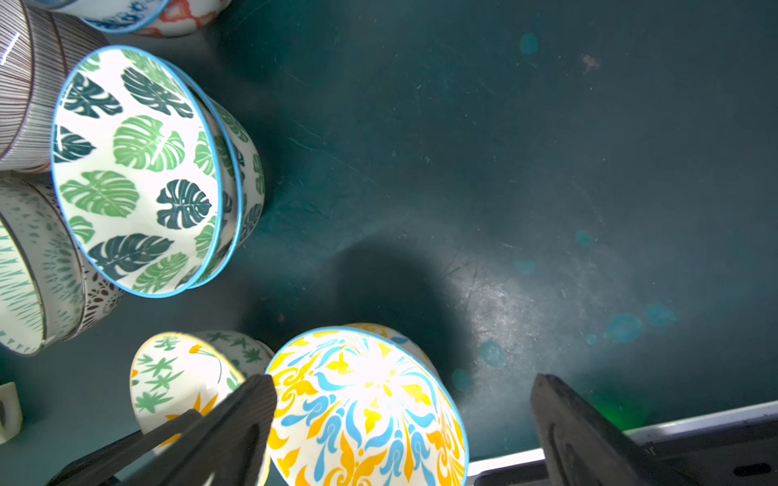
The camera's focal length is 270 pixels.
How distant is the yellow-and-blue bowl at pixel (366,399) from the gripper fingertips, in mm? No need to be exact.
Distance is 106 mm.
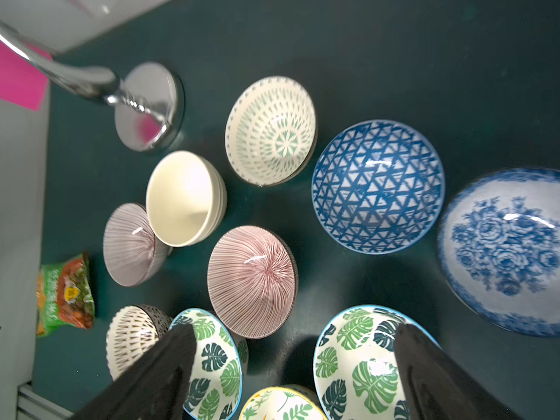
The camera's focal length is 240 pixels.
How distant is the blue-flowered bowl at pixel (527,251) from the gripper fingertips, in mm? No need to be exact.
Distance is 245 mm.
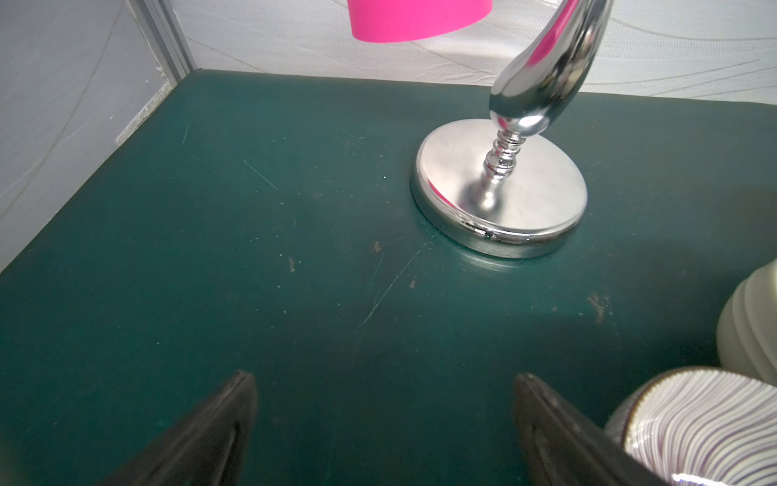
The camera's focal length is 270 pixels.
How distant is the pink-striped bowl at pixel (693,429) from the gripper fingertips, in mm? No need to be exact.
Distance is 133 mm.
